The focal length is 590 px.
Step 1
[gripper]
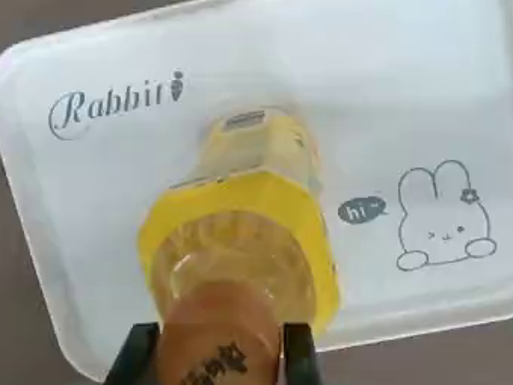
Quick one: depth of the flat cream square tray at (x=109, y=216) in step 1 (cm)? 36.2
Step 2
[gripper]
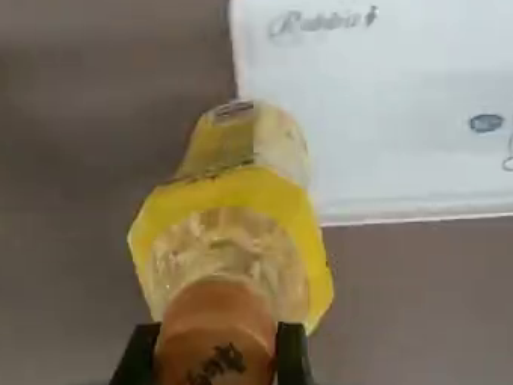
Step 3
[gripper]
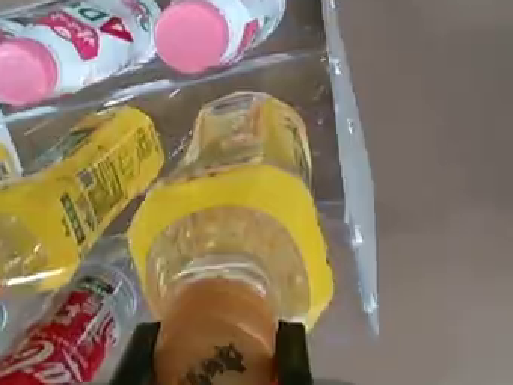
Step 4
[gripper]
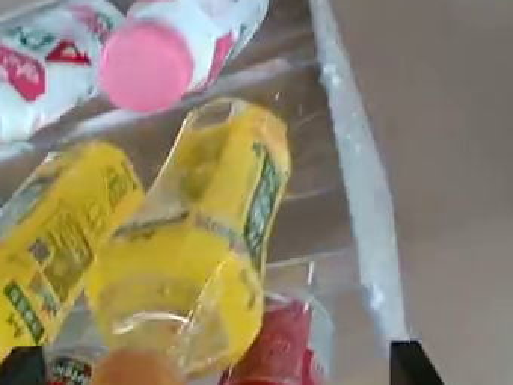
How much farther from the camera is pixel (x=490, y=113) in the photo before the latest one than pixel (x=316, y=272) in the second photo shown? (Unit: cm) 31.7
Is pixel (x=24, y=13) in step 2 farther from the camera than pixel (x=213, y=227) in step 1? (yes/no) Yes
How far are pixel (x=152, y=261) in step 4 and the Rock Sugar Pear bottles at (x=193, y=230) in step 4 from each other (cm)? 2.3
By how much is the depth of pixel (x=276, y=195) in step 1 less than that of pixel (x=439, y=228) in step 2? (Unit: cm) 33.9
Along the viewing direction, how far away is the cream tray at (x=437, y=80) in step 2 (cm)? 47.0
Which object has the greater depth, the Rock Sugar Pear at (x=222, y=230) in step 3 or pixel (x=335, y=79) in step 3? pixel (x=335, y=79) in step 3
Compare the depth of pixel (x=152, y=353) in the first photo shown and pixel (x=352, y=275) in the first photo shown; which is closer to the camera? pixel (x=152, y=353) in the first photo shown
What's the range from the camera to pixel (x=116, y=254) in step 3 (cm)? 39.7
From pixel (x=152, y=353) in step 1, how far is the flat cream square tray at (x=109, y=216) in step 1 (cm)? 23.1
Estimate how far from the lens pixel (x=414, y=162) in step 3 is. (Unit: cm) 52.6
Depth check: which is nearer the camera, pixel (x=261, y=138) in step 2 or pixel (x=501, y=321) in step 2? pixel (x=261, y=138) in step 2
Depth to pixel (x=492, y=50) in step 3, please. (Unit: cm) 47.4
